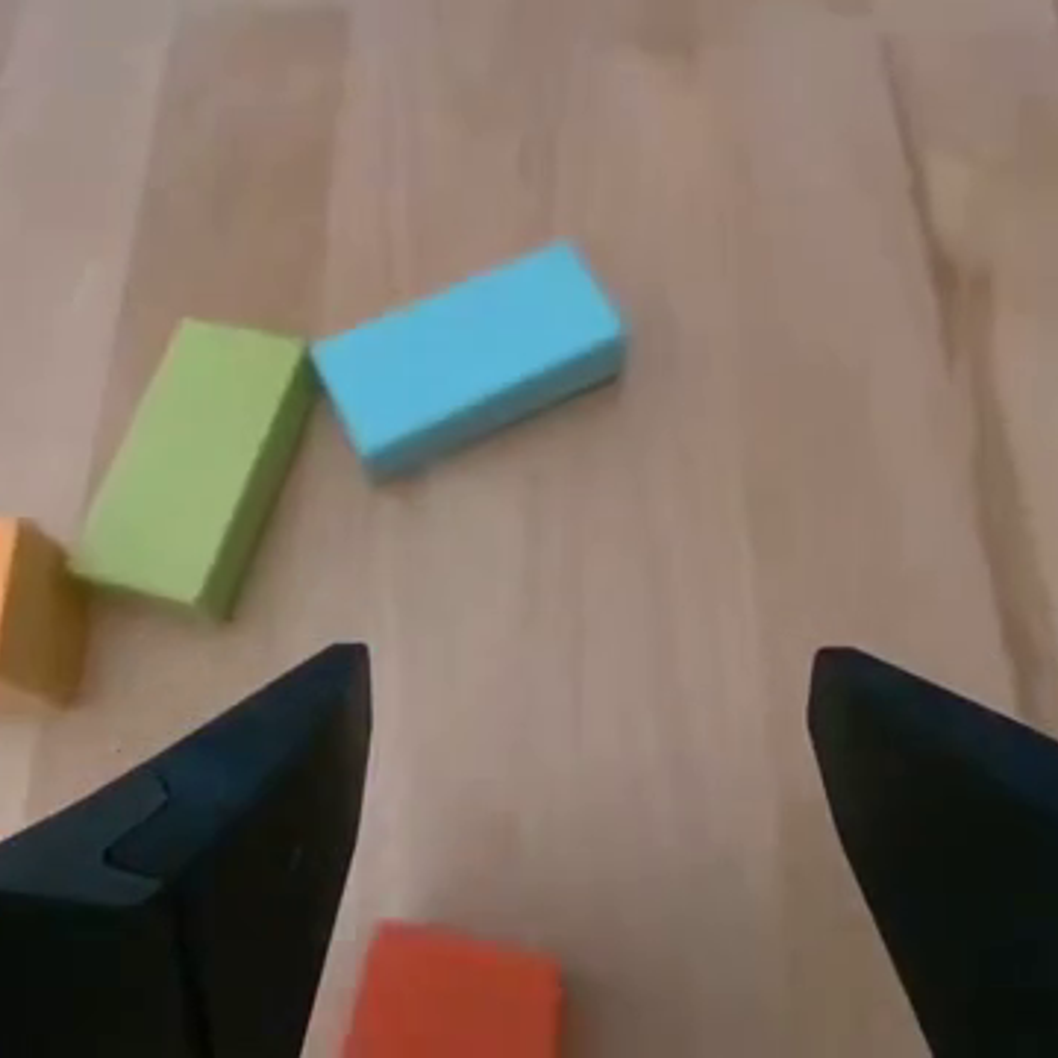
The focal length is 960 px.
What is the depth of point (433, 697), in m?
0.18
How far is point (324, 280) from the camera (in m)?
0.22
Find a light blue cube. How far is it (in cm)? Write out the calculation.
Position in the image: (506, 342)
Opposite edges: (342, 416), (604, 296)
Apparent size = √((604 - 342)² + (416 - 296)²) = 288 px
Physical size ≈ 6.0 cm
Distance from the camera = focal length × physical size / apparent size = 960 × 6.0 / 288 = 20.0 cm
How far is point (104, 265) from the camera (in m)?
0.23
